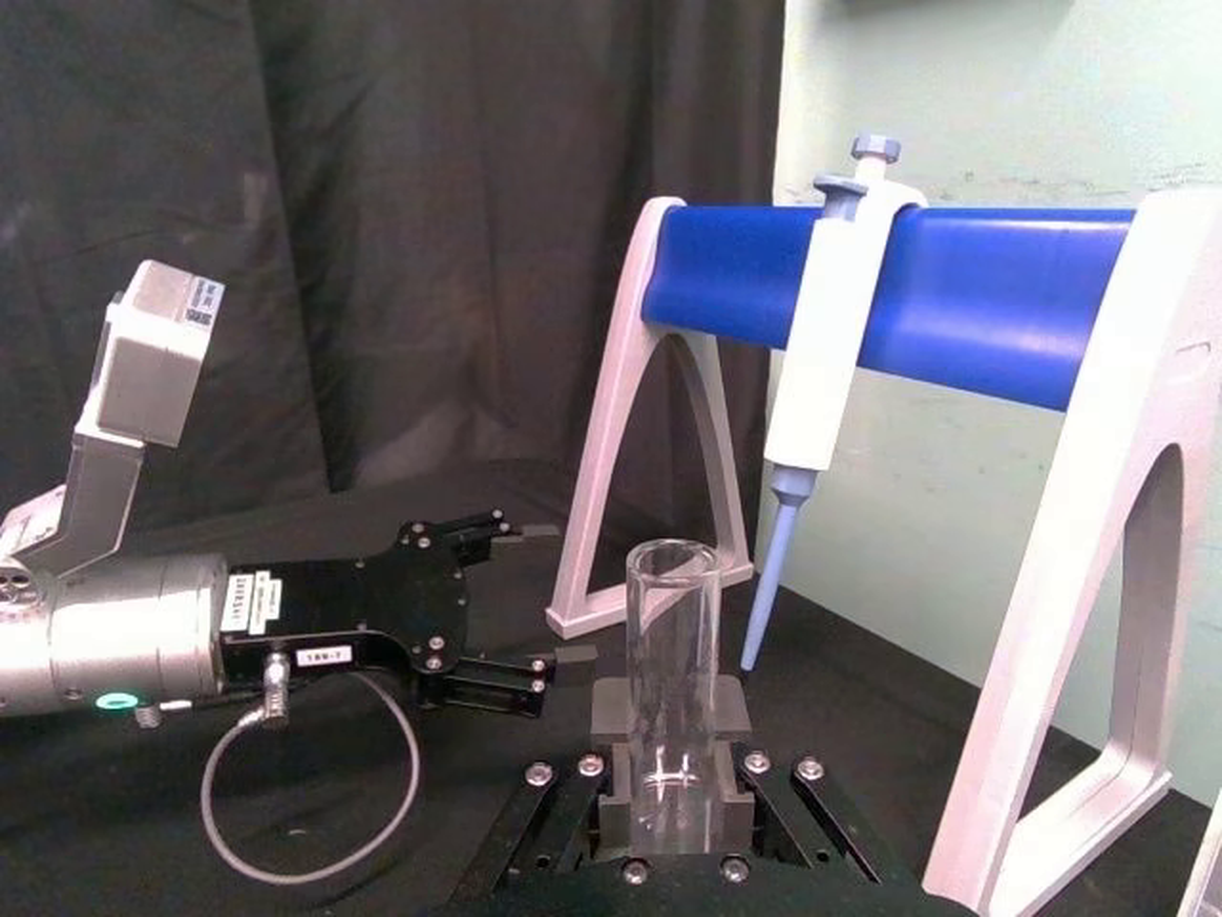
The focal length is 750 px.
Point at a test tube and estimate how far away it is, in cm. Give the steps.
Pixel: (659, 803)
Endpoints: (631, 697), (713, 696)
Apparent size = sqrt((713 - 631)**2 + (697 - 696)**2) = 82 px
Real size ~ 1.5 cm
Depth = focal length * real size / apparent size = 750 * 1.5 / 82 = 13.7 cm
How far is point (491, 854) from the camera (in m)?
0.12
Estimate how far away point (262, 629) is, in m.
0.29
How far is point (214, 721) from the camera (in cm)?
41.2
